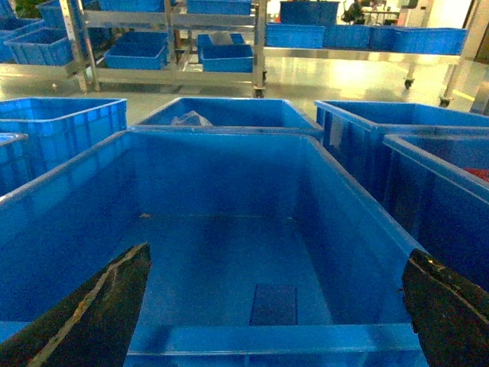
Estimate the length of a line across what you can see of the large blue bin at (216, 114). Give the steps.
Physical size: about 35.8 cm
Edges: (156, 110), (313, 121)
Apparent size = sqrt((313 - 156)^2 + (121 - 110)^2) = 157 px
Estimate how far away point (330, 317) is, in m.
0.34
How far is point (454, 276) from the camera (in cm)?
8.4
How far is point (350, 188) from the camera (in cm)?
30.3
